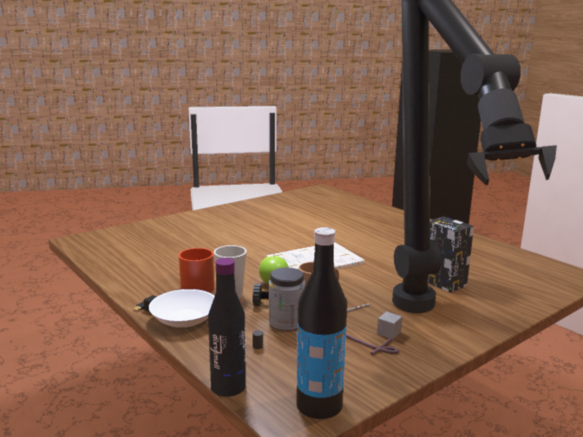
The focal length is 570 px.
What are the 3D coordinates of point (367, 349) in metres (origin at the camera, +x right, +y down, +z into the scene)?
(0.145, 0.252, 1.095)

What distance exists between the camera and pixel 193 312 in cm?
122.2

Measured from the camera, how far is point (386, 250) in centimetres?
158.6

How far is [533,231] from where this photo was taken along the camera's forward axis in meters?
2.492

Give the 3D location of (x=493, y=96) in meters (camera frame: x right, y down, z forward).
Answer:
(0.344, -0.208, 0.975)

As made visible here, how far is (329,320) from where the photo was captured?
847 millimetres

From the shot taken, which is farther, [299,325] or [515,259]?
[515,259]

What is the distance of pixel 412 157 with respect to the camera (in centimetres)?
118.7

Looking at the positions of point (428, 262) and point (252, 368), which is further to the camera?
point (428, 262)

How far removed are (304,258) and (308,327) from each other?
0.642m

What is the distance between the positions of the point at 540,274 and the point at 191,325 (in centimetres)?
87.9

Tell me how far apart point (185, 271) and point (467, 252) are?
0.651m

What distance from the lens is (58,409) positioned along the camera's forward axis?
75.49 inches

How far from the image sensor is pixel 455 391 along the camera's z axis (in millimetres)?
2032

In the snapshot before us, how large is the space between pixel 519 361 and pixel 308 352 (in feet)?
5.377

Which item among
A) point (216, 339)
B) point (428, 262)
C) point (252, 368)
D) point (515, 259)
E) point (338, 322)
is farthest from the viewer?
point (515, 259)

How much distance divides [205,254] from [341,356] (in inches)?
22.13

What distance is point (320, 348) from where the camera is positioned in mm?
861

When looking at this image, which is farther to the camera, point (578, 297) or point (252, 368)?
point (578, 297)

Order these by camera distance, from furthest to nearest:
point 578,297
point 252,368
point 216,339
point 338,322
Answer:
point 578,297 > point 252,368 > point 216,339 > point 338,322

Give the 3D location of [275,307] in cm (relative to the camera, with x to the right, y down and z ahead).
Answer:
(-3.2, 17.8, 114.5)

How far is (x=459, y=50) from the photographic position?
1.062 m

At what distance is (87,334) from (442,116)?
1.905 meters
